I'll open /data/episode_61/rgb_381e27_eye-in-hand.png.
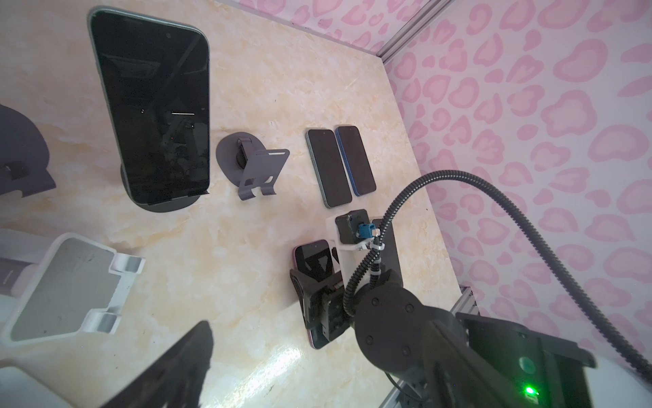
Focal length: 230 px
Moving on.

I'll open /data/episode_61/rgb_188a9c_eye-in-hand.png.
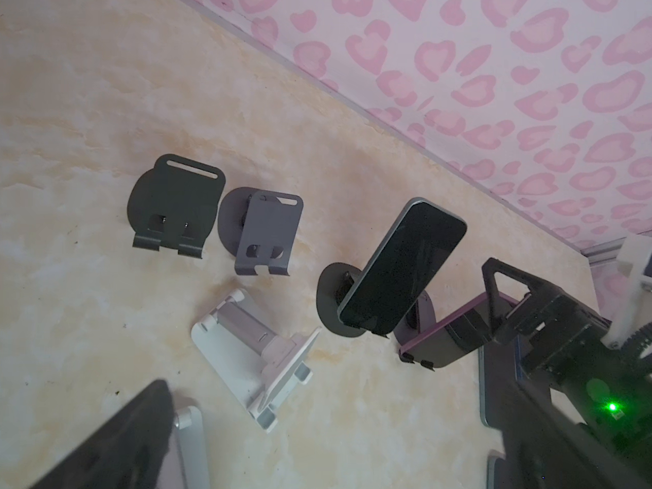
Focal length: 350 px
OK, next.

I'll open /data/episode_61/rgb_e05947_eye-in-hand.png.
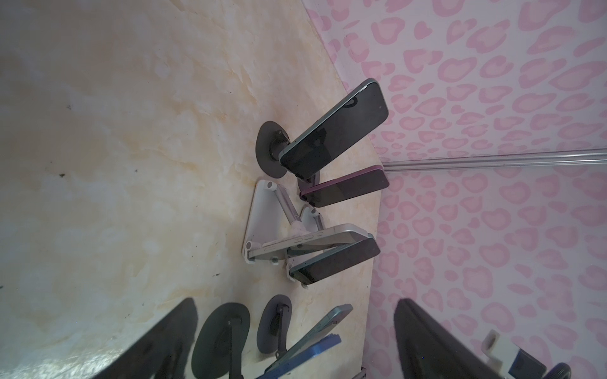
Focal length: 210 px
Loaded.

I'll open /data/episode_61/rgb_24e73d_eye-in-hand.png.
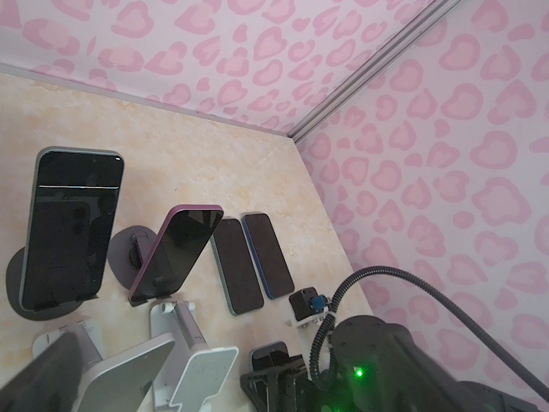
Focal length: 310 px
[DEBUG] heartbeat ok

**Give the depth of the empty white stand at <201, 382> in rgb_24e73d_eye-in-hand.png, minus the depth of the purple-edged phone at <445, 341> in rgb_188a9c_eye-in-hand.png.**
-6.5 centimeters

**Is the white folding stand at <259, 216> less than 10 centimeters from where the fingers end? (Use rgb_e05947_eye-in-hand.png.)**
no

